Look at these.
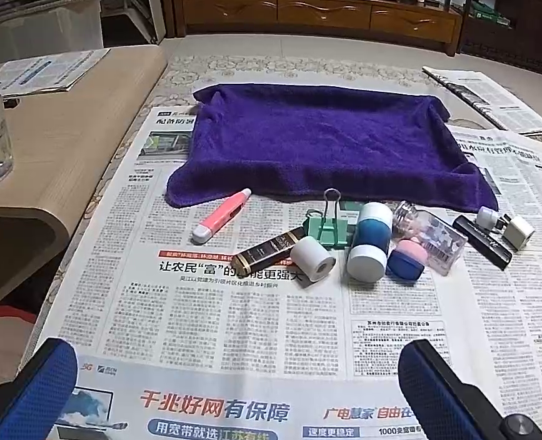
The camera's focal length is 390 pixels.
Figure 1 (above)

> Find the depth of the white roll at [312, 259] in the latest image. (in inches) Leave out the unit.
13.0
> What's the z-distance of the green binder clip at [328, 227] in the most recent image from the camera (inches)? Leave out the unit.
14.5
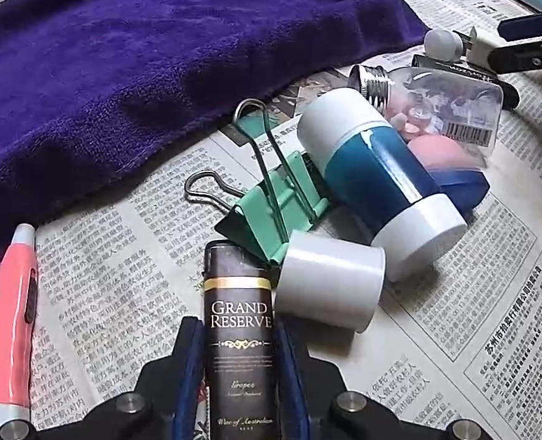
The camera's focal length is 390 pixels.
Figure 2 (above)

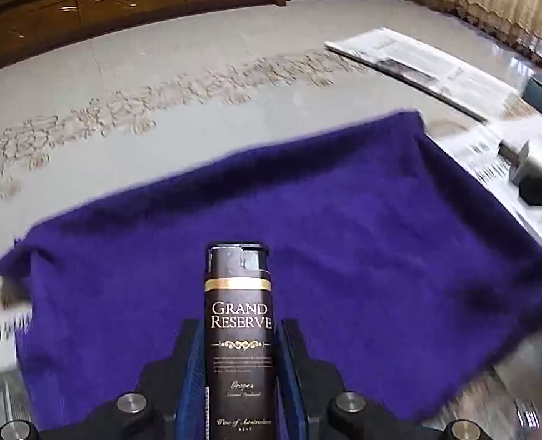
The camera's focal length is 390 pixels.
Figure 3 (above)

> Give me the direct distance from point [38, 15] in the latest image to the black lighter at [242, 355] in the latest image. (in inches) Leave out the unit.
77.3
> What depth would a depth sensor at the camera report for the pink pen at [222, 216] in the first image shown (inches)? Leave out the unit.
15.2
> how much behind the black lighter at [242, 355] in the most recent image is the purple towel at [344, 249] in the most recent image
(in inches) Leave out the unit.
6.1
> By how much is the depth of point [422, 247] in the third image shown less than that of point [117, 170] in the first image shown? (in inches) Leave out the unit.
7.2
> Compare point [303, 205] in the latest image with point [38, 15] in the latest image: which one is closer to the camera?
point [303, 205] in the latest image
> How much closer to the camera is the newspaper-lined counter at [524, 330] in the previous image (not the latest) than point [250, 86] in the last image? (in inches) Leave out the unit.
11.9
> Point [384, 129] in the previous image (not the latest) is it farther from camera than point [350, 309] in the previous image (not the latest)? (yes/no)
yes
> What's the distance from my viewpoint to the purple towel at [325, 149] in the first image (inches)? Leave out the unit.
19.2
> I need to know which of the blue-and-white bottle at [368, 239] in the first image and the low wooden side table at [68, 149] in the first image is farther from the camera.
low wooden side table
